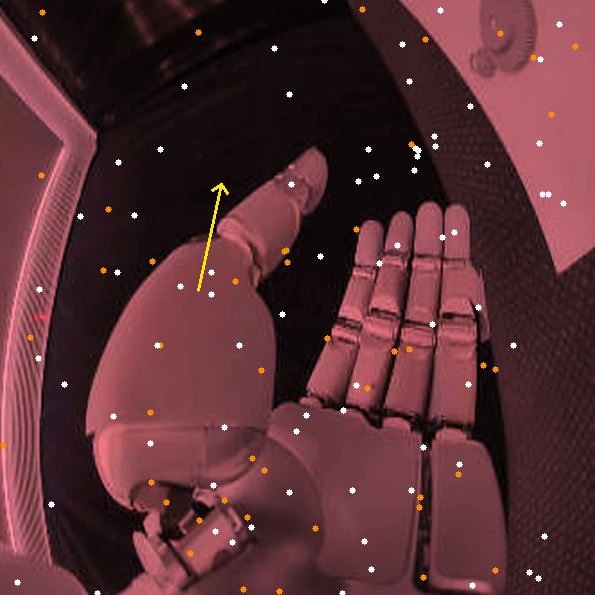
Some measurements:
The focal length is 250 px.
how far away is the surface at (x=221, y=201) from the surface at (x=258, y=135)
about 27.5 centimetres
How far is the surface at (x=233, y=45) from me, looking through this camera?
about 113.7 centimetres
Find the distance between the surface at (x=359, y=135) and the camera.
about 78.3 centimetres
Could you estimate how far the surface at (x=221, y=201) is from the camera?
about 84.7 centimetres
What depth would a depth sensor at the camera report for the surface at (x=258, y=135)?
about 88.7 centimetres
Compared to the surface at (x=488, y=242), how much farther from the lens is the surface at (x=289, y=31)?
about 82.1 centimetres
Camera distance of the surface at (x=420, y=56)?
about 25.7 centimetres
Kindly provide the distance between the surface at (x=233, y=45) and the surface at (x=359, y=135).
about 104.4 centimetres
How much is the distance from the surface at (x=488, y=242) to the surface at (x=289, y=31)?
about 144.9 centimetres
